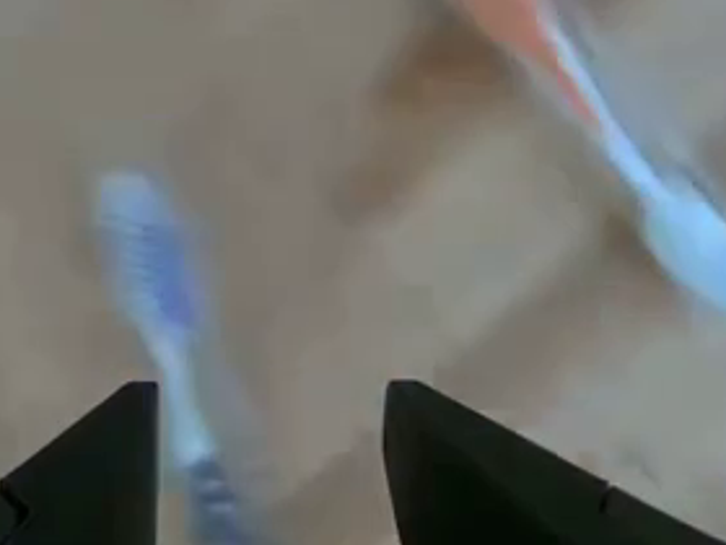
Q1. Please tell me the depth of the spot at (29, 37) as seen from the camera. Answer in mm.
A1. 148 mm

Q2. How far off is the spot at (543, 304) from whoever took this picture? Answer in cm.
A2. 19.9 cm

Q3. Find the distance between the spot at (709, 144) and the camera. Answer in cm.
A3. 19.6 cm

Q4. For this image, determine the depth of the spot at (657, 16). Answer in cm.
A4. 18.2 cm

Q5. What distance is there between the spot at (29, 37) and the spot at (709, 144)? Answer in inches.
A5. 5.6 in

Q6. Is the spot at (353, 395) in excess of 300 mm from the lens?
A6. Nope

